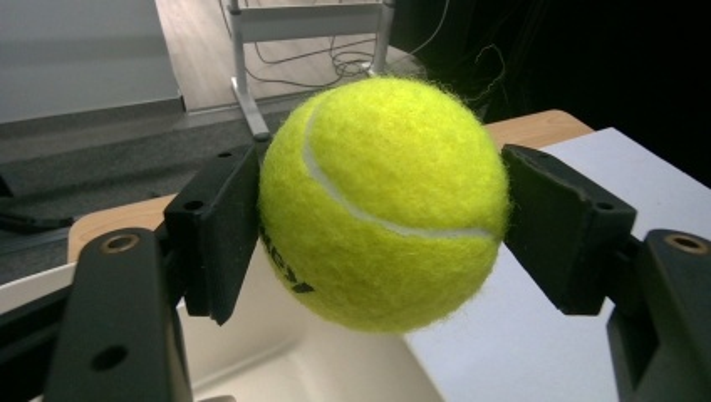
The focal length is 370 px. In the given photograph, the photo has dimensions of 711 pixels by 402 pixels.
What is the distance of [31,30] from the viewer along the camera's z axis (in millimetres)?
1168

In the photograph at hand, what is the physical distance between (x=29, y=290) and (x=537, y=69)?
5.524ft

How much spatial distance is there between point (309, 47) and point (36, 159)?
1.557m

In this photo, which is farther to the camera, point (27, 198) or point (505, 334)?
point (27, 198)

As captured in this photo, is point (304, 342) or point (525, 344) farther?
point (525, 344)

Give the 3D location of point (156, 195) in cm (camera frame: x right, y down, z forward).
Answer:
(-69.4, -2.1, 126.8)

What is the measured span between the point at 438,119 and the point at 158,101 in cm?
174.1

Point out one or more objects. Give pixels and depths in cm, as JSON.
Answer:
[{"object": "ball", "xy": [384, 203], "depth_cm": 6.3}]

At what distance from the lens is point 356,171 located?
0.064 meters

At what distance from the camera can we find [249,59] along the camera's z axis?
2.081 m

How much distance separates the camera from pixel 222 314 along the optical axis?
0.254ft

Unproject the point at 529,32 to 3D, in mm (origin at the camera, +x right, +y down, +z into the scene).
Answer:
(675, -655, 1401)

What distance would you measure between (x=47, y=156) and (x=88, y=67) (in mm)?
360

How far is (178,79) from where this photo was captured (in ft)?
6.015

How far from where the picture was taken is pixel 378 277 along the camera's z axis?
0.065m

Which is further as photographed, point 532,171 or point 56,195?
point 56,195

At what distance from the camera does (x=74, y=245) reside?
0.362 metres

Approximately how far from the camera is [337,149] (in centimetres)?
6.5
